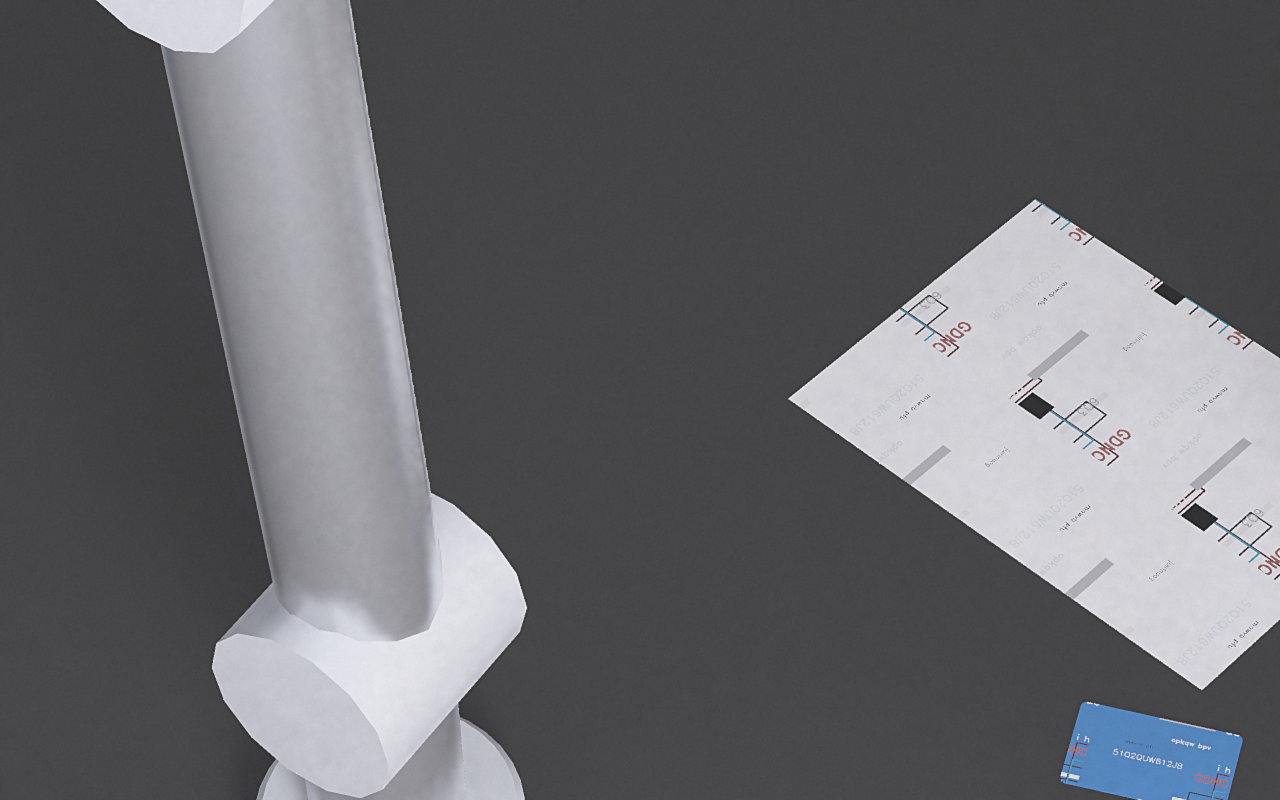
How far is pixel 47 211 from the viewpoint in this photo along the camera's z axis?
101.19 inches

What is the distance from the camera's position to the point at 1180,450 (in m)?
2.432

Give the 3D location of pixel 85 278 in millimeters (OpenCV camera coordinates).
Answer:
(-318, -70, 2535)

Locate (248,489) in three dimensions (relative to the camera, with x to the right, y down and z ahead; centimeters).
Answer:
(-21.5, 4.9, 242.8)

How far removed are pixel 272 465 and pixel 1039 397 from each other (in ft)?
1.978

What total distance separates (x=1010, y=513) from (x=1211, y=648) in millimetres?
138

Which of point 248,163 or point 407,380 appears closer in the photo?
point 248,163

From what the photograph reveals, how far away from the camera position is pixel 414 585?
2068 millimetres

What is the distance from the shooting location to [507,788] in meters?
2.248

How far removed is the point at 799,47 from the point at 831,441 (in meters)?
0.311

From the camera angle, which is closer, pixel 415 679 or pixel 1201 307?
pixel 415 679

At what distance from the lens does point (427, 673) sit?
209.3cm

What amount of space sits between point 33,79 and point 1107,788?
31.71 inches

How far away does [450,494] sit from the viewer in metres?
2.423

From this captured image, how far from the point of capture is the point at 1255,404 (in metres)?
2.452

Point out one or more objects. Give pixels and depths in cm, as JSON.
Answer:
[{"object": "card", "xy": [1149, 756], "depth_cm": 229.5}]

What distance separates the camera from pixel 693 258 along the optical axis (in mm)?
2535
